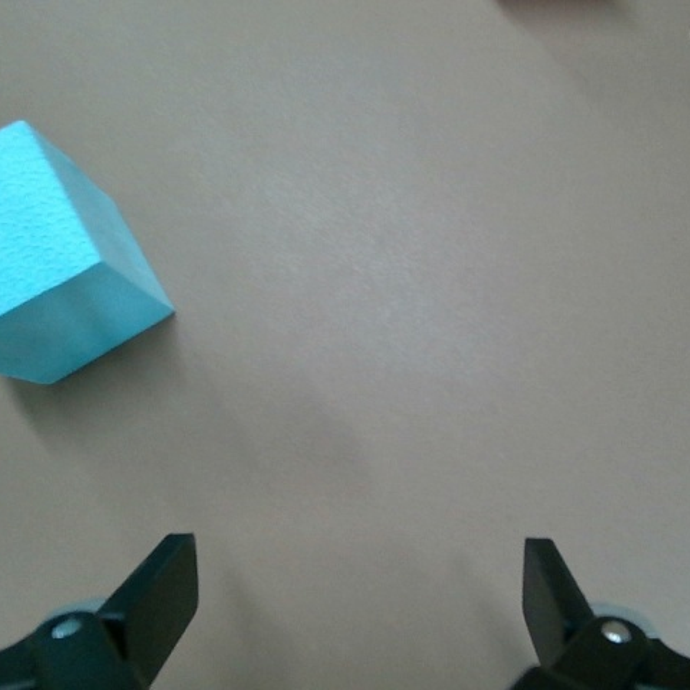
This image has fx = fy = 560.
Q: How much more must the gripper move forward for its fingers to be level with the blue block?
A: around 1.8 cm
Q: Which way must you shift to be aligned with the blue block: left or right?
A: left
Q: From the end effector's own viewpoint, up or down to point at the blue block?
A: up
